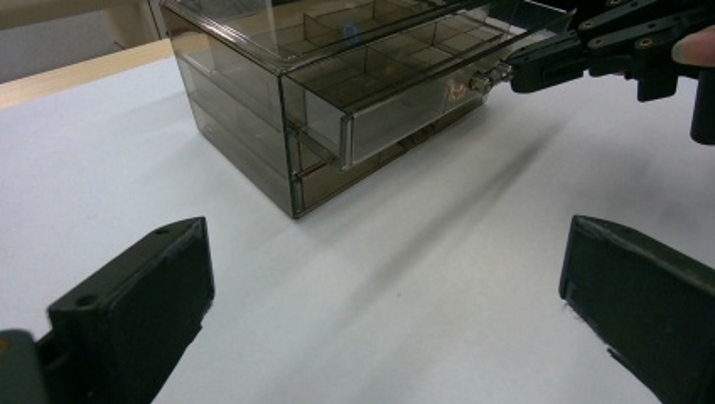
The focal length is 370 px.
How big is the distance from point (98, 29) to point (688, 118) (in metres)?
2.351

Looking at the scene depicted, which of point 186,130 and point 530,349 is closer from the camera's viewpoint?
point 530,349

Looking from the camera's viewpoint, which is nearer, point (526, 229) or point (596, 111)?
point (526, 229)

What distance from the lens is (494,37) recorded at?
292 millimetres

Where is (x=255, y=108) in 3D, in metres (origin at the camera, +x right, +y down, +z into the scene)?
(-0.057, -0.053, 0.206)

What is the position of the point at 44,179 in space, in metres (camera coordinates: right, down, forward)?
(-0.225, -0.017, 0.261)

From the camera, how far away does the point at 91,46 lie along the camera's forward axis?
1.850 m

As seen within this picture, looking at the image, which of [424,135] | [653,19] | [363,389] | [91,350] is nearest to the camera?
[91,350]

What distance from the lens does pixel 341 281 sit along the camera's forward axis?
0.217 metres

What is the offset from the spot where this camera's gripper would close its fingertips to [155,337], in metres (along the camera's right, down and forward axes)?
(-0.047, 0.017, -0.047)

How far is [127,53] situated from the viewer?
43.8 centimetres

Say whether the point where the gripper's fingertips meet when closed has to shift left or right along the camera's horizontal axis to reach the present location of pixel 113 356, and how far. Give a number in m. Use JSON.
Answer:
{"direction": "left", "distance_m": 0.048}

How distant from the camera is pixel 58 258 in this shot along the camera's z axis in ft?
0.709

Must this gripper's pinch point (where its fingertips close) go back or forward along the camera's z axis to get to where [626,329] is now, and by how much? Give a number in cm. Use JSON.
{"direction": "back", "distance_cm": 4.0}

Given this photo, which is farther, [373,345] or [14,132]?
[14,132]

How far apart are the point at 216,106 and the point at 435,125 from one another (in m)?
0.175

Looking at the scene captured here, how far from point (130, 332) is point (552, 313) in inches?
8.50

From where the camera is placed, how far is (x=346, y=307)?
206 millimetres

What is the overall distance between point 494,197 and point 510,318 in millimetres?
98

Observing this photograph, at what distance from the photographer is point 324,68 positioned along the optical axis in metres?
0.190

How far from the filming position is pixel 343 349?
0.190 metres

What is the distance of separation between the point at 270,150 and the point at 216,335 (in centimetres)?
10.7

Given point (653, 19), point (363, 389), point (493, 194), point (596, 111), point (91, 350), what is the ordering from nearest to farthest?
point (91, 350), point (363, 389), point (653, 19), point (493, 194), point (596, 111)

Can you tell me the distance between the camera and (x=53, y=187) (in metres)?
0.255

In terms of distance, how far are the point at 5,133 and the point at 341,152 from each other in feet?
0.983

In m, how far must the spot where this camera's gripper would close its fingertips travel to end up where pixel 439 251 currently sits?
0.132

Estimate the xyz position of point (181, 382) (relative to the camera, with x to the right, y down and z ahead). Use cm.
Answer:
(-8.4, 8.6, 17.3)
